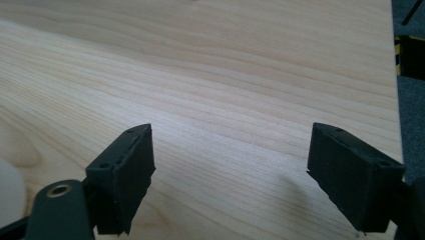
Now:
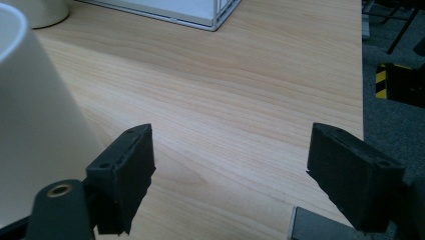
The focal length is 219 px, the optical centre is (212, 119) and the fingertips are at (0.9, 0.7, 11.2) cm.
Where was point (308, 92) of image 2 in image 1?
[319, 78]
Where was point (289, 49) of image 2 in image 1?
[293, 19]
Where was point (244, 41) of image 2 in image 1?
[234, 10]
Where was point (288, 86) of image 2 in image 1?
[292, 70]
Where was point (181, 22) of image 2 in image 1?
out of view
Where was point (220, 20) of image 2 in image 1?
out of view
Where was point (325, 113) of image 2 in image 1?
[344, 108]
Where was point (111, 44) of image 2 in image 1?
[61, 20]
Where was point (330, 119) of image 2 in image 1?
[350, 116]
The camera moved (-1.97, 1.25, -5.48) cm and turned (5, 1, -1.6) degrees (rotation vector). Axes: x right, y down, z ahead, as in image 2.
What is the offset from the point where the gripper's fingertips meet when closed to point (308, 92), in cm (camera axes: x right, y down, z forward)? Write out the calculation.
Match in image 1: (319, 78)
Lens distortion: small
Corrected for the turn = (319, 78) rotated by (-5, -1, 1.6) degrees = (314, 101)
Disparity in y = 101 - 92 = 9 px, too small to triangulate
Depth ~ 21.0 cm
Right of the camera = (x - centre x) * depth / focal length = (308 - 212) * 21.0 / 219 = 9.2 cm
Down from the camera = (y - centre y) * depth / focal length = (92 - 119) * 21.0 / 219 = -2.6 cm
Offset = (right, down, depth) - fingertips = (9.2, -2.6, 21.0) - (0.9, 0.7, 11.2) = (8.3, -3.3, 9.8) cm
Would closing now pinch that exact spot? no
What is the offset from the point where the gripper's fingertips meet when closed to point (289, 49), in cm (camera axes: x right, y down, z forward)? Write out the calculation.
Match in image 1: (293, 19)
Lens distortion: small
Corrected for the turn = (293, 19) rotated by (-5, -1, 1.6) degrees = (288, 44)
Disparity in y = 44 - 49 = -5 px, too small to triangulate
Depth ~ 25.5 cm
Right of the camera ~ 9.0 cm
Down from the camera ~ -8.3 cm
Offset = (right, down, depth) - fingertips = (9.0, -8.3, 25.5) - (0.9, 0.7, 11.2) = (8.1, -9.0, 14.3) cm
Would closing now pinch that exact spot? no
